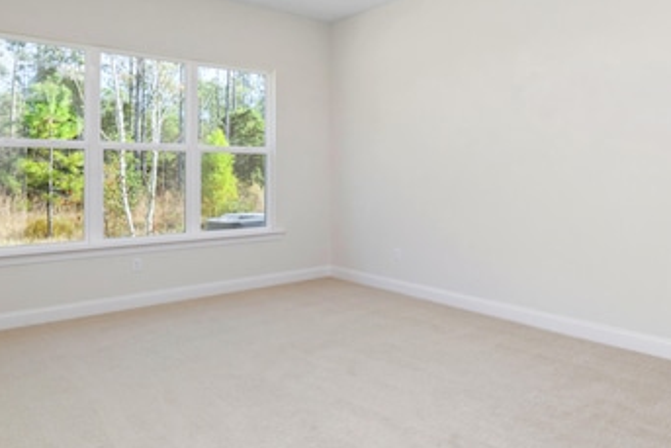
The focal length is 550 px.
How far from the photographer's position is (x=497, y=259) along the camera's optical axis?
436 cm

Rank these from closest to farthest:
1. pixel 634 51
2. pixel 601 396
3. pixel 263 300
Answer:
1. pixel 601 396
2. pixel 634 51
3. pixel 263 300

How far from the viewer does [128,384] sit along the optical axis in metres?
3.21

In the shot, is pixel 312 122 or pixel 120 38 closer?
pixel 120 38

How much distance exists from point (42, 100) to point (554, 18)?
156 inches

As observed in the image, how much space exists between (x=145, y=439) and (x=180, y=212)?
2.96 m

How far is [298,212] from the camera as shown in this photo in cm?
593

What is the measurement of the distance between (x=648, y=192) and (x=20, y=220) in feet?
14.9

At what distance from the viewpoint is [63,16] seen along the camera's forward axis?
4.44 meters

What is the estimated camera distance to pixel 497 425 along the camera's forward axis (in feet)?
8.36

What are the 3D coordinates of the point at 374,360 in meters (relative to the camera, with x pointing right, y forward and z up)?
(0.26, 3.47, -0.85)

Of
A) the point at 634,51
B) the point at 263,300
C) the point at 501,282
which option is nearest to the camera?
the point at 634,51

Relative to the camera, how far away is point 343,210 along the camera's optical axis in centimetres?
601

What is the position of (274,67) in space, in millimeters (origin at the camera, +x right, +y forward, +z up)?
(-595, 5631, 1614)

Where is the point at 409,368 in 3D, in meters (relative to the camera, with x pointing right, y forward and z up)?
(0.46, 3.32, -0.86)

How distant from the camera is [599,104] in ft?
11.7

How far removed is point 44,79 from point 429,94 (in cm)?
315

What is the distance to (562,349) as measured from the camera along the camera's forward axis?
3568mm

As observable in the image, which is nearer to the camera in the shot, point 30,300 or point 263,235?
point 30,300

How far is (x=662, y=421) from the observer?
2509 millimetres

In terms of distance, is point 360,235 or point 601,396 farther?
point 360,235

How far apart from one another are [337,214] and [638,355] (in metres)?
3.45

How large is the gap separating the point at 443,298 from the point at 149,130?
3.00 m
